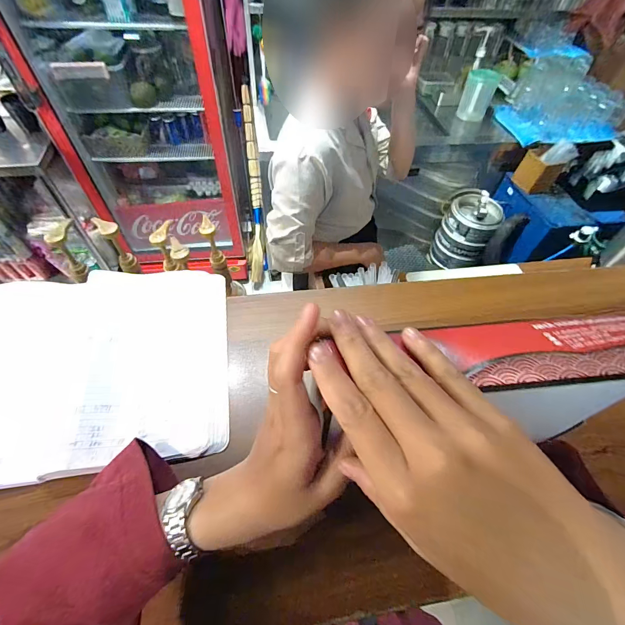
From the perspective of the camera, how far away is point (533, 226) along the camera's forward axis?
1441 mm

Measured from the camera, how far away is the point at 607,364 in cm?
19.1

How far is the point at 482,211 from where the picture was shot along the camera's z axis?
57.33 inches

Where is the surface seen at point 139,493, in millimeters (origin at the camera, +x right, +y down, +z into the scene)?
(-125, 131, 240)

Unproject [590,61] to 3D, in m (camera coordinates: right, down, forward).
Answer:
(1.129, -1.018, 1.348)

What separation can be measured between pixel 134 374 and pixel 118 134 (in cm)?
139.9

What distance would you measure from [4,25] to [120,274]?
1140mm

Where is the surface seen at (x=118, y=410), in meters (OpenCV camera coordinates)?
(-0.202, 0.102, 0.346)

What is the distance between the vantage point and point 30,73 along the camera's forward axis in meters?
1.064

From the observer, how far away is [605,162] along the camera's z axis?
4.467 ft

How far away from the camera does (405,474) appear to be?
0.133 metres

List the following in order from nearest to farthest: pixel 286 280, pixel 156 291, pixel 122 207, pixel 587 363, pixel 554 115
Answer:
1. pixel 587 363
2. pixel 156 291
3. pixel 286 280
4. pixel 554 115
5. pixel 122 207

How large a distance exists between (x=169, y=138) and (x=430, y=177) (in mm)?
1203

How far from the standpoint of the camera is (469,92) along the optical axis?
1.436 m

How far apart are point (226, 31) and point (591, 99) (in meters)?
1.546

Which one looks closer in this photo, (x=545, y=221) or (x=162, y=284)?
(x=162, y=284)

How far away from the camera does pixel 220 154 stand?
134.5 centimetres

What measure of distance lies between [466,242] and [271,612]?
1565mm

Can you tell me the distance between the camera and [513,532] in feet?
0.394

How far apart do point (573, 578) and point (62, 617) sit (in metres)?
0.265

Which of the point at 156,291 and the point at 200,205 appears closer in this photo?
the point at 156,291

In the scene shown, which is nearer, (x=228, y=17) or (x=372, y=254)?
(x=372, y=254)

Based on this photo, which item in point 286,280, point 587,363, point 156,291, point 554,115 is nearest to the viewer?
point 587,363
